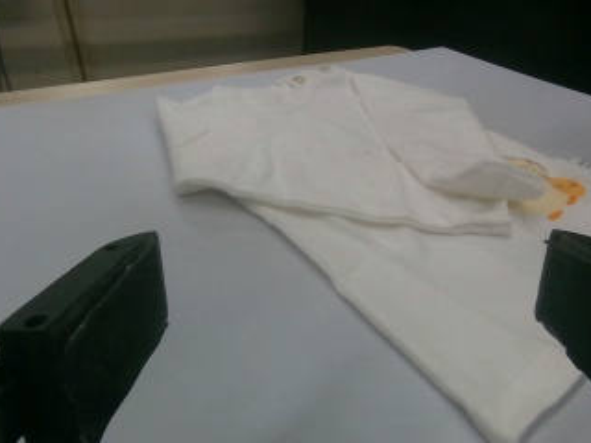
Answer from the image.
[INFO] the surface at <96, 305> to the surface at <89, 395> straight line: 14 mm
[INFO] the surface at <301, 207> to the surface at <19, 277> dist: 155 mm
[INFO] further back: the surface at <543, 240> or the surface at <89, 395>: the surface at <543, 240>
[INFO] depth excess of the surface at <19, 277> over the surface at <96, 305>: 134 mm
